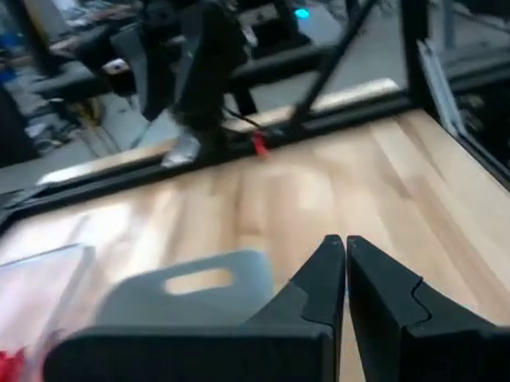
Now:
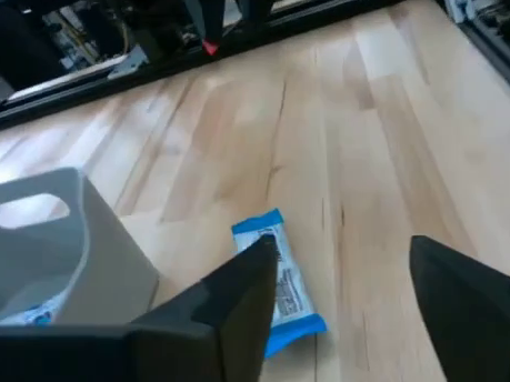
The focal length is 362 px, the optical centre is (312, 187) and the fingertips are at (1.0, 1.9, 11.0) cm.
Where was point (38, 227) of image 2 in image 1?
[202, 293]
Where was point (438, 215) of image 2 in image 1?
[486, 281]
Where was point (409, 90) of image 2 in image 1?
[434, 187]
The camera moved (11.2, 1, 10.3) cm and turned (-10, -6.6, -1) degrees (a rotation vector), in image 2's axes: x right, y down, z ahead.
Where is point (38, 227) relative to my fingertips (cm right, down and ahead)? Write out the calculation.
Same point in image 1: (202, 293)
Lens distortion: small
With the camera's turn undone = (202, 293) rotated by (10, 6.6, 1) degrees = (248, 224)
Disparity in x = 248 − 38 = 210 px
Pixels from centre = 248 − 312 = -64 px
Depth = (focal length × move right − pixels from centre × move ahead) / disparity = (362 × 11.2 − (-64) × 10.3) / 210 = (4054.4 − (-659.2)) / 210 = 4713.6 / 210 = 22.4 cm
Right of the camera ≈ -17.2 cm
Down from the camera ≈ 2.5 cm
From the fingertips = (right, down, depth) − fingertips = (-17.2, 2.5, 22.4) − (1.0, 1.9, 11.0) = (-18.2, 0.6, 11.4) cm
If I closed now, would that point be between the fingertips? no
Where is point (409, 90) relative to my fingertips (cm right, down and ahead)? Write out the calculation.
Same point in image 1: (434, 187)
Lens distortion: small
With the camera's turn undone = (434, 187) rotated by (10, 6.6, 1) degrees = (485, 124)
Disparity in x = 485 − 409 = 76 px
Pixels from centre = 485 − 312 = 173 px
Depth = (focal length × move right − pixels from centre × move ahead) / disparity = (362 × 11.2 − 173 × 10.3) / 76 = (4054.4 − 1781.9) / 76 = 2272.5 / 76 = 29.9 cm
Right of the camera = (x − centre x) × depth / focal length = (409 − 312) × 29.9 / 362 = 8.0 cm
Down from the camera = (y − centre y) × depth / focal length = (90 − 187) × 29.9 / 362 = -8.0 cm
From the fingertips = (right, down, depth) − fingertips = (8.0, -8.0, 29.9) − (1.0, 1.9, 11.0) = (7.0, -9.9, 18.9) cm
If I closed now, would that point be between the fingertips? no
